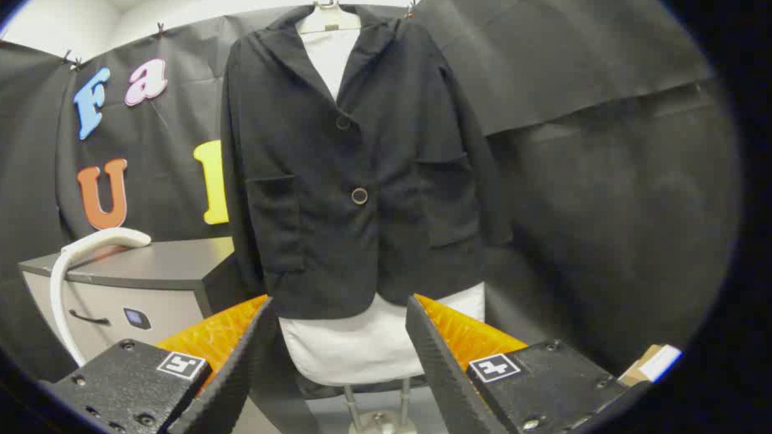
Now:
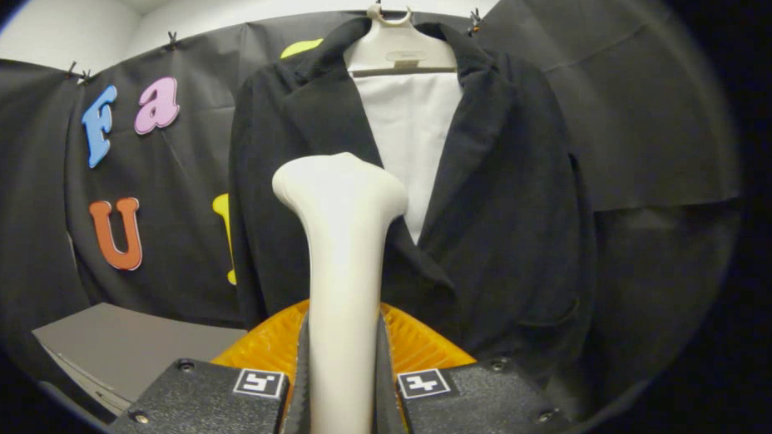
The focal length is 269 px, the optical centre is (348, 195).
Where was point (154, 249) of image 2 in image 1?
[138, 203]
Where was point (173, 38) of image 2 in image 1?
[161, 28]
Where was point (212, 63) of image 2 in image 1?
[195, 46]
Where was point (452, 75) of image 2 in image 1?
[357, 30]
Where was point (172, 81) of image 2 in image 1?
[160, 61]
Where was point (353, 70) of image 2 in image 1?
[300, 32]
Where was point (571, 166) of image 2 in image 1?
[438, 70]
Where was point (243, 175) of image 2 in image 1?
[235, 86]
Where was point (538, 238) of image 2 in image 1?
[414, 104]
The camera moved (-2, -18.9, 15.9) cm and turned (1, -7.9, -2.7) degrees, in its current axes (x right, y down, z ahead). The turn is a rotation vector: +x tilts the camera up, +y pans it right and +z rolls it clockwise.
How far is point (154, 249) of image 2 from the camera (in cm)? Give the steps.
Match in image 1: (138, 203)
Lens distortion: too large to triangulate
Depth ≈ 68.6 cm
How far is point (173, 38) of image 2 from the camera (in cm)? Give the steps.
Match in image 1: (161, 28)
Lens distortion: too large to triangulate
Depth ≈ 67.3 cm
